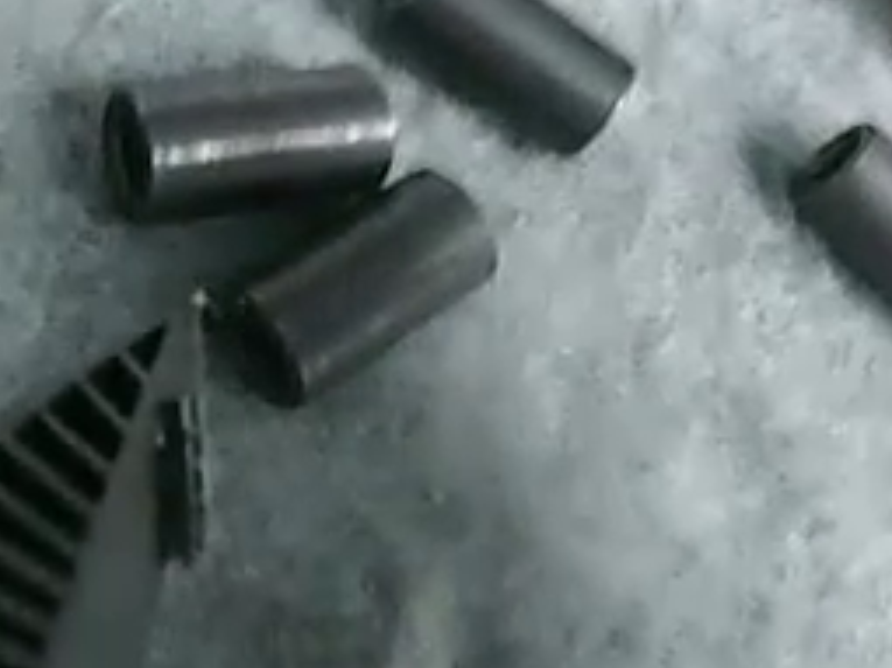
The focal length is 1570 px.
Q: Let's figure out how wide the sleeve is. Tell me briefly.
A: The sleeve: about 17 mm.
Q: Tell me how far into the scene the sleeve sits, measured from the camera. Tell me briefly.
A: Around 196 mm.
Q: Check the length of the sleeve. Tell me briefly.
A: It's about 37 mm long.
